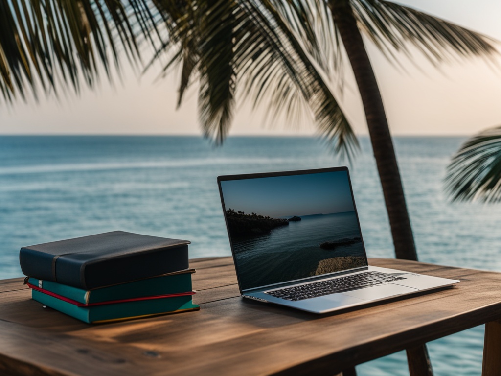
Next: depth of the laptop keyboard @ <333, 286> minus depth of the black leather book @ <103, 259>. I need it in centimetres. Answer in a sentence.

The laptop keyboard @ <333, 286> sits deeper in the scene than the black leather book @ <103, 259>, by 17.5 centimeters.

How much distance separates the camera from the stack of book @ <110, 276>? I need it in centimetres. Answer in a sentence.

The distance between the lens and the stack of book @ <110, 276> is 114.9 centimeters.

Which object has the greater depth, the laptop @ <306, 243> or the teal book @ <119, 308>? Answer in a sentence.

Of the two, the laptop @ <306, 243> and the teal book @ <119, 308>, the farther is the laptop.

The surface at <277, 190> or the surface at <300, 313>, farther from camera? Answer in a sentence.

Between the surface at <277, 190> and the surface at <300, 313>, the object deeper in the scene is the surface at <277, 190>.

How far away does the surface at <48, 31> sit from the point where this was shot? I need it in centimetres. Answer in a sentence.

In camera coordinates, the surface at <48, 31> has a depth of 111.2 centimeters.

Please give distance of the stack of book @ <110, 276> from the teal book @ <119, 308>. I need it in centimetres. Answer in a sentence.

The direct distance between the stack of book @ <110, 276> and the teal book @ <119, 308> works out to 5.2 centimeters.

